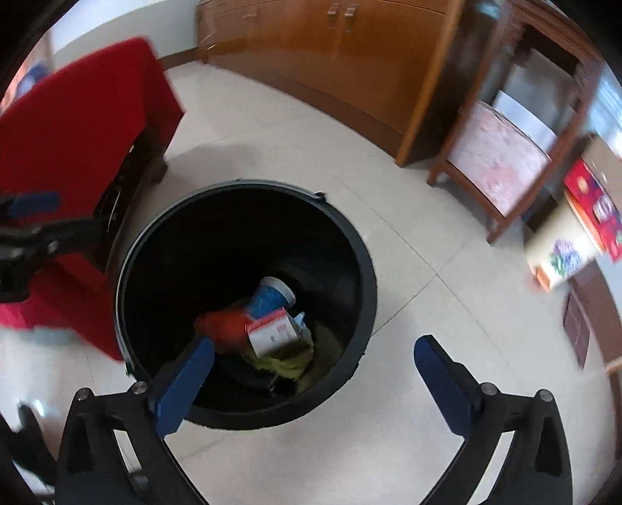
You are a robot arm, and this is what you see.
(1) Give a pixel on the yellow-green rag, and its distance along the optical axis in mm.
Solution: (x=295, y=361), 336 mm
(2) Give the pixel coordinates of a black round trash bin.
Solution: (x=361, y=248)
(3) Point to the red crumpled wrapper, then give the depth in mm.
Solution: (x=225, y=324), 301 mm
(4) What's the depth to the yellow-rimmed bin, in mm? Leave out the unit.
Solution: No yellow-rimmed bin visible.
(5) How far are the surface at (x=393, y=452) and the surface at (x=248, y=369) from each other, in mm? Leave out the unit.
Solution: 299
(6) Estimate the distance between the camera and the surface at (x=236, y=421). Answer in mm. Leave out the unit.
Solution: 133
